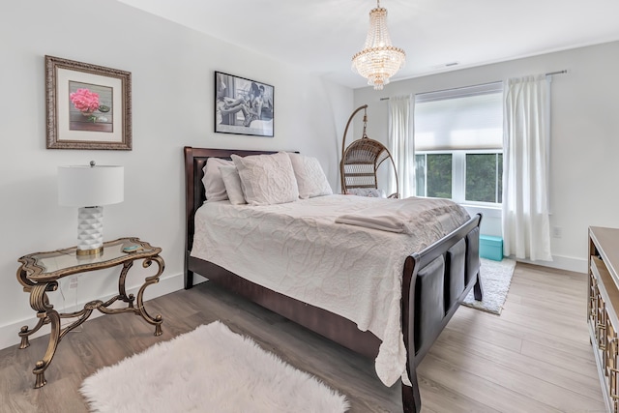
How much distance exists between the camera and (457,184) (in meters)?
4.22

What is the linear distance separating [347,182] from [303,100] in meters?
1.34

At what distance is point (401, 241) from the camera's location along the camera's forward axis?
1.56m

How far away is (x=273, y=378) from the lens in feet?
5.42

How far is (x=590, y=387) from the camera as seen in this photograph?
1.60 m

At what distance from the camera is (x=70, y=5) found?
2135 mm

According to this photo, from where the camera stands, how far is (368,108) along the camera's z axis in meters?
4.91

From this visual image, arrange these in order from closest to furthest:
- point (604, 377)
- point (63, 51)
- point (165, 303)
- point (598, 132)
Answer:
point (604, 377) < point (63, 51) < point (165, 303) < point (598, 132)

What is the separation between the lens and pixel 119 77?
2.38 m

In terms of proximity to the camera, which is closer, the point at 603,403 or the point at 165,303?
the point at 603,403

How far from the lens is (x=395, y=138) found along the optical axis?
4.54 m

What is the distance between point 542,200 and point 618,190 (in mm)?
628

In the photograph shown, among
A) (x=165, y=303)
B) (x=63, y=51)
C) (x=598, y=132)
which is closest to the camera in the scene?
(x=63, y=51)

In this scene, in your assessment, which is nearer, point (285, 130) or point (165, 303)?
point (165, 303)

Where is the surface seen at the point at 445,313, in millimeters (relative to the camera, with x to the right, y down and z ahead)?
(831, 657, 1877)

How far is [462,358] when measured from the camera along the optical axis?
6.14 ft

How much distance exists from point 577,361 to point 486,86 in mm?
3215

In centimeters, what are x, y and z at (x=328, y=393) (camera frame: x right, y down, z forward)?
(9, 94, 154)

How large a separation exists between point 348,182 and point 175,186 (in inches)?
100

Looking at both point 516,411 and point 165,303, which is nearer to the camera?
point 516,411

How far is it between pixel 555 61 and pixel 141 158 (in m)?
4.35

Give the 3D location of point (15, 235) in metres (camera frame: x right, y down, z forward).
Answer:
(-1.91, 0.19, 2.00)

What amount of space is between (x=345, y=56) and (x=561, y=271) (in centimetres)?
343
